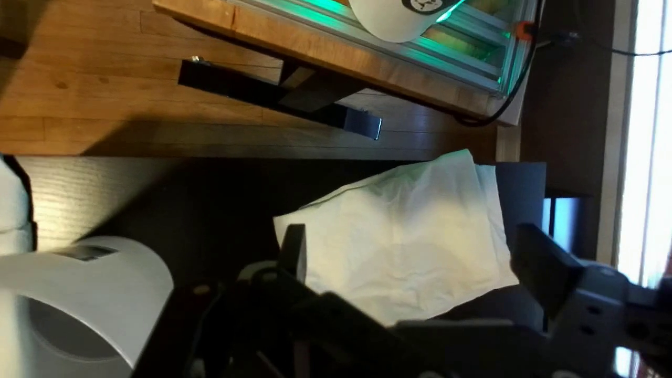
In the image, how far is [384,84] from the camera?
0.605 m

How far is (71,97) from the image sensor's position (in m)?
1.096

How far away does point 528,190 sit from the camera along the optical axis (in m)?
0.690

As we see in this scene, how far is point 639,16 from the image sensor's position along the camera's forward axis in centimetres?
105.1

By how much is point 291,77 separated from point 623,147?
37.78 inches

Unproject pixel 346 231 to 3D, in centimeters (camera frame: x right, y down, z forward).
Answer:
(1.2, 6.1, 57.5)

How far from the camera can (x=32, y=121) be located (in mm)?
1072

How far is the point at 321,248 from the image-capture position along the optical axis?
0.567 m

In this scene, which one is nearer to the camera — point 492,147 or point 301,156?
point 301,156

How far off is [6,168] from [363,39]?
47.0 centimetres

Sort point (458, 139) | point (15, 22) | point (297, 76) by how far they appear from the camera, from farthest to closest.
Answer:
point (458, 139)
point (15, 22)
point (297, 76)

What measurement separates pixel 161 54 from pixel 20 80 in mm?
370

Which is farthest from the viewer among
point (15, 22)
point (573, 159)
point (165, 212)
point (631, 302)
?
point (573, 159)

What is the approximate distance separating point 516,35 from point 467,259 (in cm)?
38.1

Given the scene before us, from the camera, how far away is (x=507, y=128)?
1.502 meters

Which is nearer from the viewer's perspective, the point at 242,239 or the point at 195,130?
the point at 242,239

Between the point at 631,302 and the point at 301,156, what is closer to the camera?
the point at 631,302

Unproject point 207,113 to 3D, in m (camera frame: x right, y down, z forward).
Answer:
(-0.410, -0.243, 1.205)

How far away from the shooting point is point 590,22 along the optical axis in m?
1.186

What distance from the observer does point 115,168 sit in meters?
0.479

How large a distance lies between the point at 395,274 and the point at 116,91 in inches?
39.25

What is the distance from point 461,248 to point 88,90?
1.104 meters

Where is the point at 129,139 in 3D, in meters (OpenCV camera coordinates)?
(-0.619, -0.154, 1.147)
